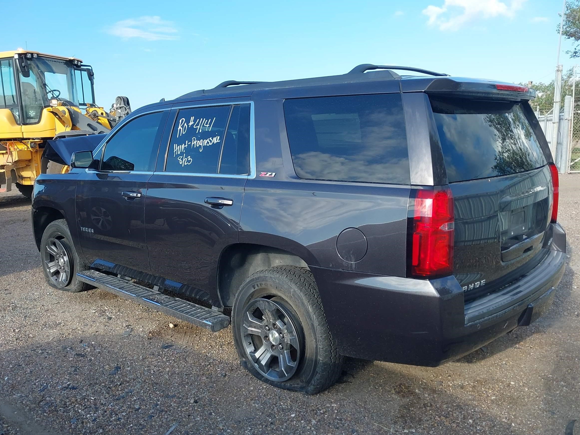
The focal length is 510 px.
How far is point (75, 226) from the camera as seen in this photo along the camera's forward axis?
5.07m

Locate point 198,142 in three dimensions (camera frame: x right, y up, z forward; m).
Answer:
(-0.72, 0.59, 4.00)

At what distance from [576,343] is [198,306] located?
2954mm

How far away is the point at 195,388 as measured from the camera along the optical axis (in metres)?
3.48

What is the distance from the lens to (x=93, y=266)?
5.09 metres

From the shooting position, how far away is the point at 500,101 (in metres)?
3.36

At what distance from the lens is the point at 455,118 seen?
2988 millimetres

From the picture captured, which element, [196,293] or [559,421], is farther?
[196,293]

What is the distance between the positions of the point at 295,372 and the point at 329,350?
1.04ft

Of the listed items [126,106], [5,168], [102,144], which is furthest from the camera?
[126,106]

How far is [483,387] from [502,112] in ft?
5.98

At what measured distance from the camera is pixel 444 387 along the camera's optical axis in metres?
3.42

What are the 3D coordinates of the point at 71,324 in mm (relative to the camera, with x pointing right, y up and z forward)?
(-2001, -981, 4649)

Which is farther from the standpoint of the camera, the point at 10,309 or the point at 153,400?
the point at 10,309

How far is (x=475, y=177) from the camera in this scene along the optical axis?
9.72 ft

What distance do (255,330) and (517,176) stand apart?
199 cm

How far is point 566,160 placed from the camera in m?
14.2

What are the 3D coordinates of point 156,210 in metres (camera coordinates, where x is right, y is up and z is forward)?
(-1.07, 0.06, 4.08)

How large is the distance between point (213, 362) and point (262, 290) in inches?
33.5

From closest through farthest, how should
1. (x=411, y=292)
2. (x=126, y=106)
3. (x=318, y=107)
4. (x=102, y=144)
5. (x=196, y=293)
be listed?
(x=411, y=292) < (x=318, y=107) < (x=196, y=293) < (x=102, y=144) < (x=126, y=106)

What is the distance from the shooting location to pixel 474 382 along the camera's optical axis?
3474 millimetres

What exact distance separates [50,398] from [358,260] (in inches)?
88.2
